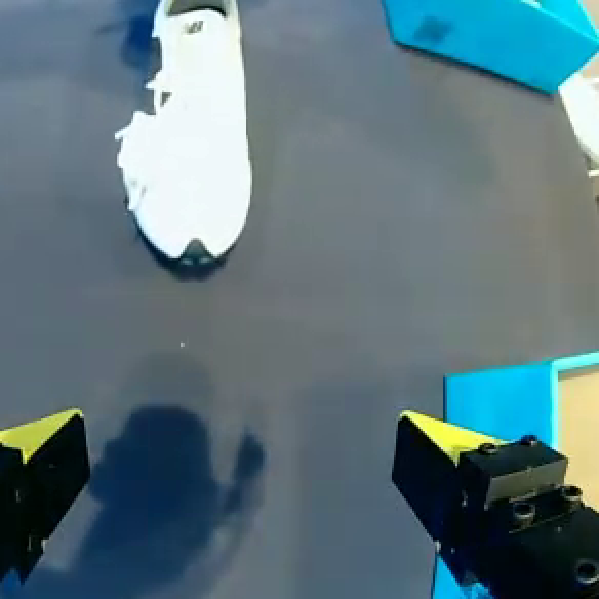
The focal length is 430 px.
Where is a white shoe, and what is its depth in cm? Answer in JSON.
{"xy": [183, 156], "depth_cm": 31.2}
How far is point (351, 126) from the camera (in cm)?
43.1
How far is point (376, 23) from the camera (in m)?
0.49
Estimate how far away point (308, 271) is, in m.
0.38
